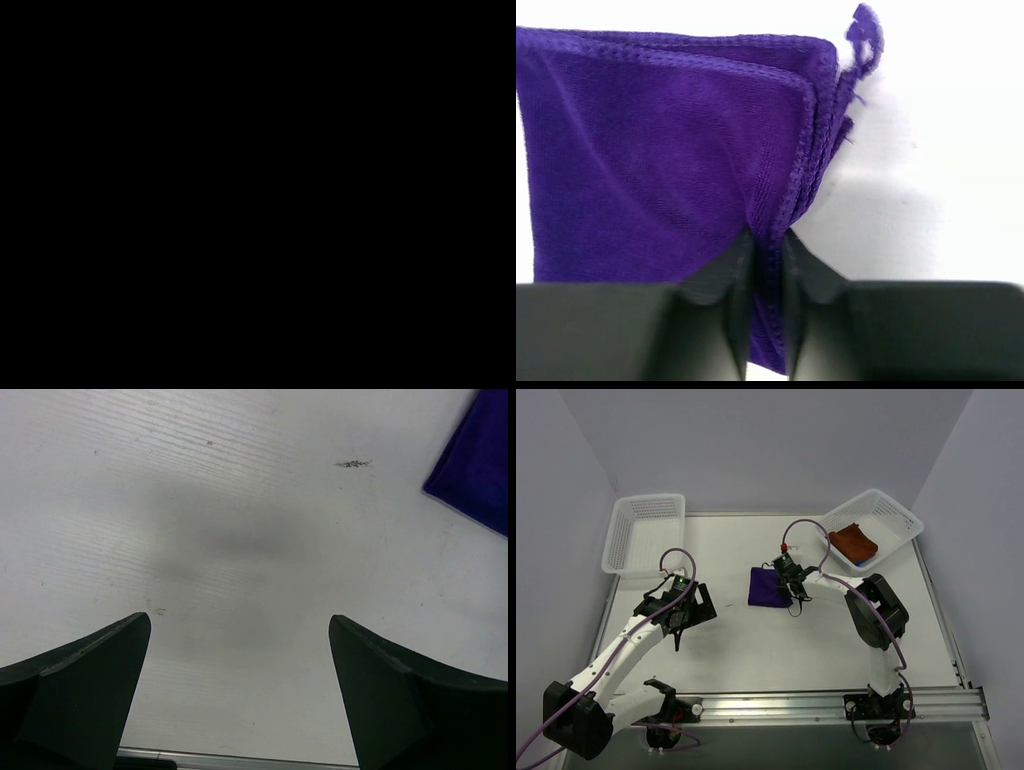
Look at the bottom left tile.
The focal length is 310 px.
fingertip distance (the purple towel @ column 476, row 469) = 238 mm.
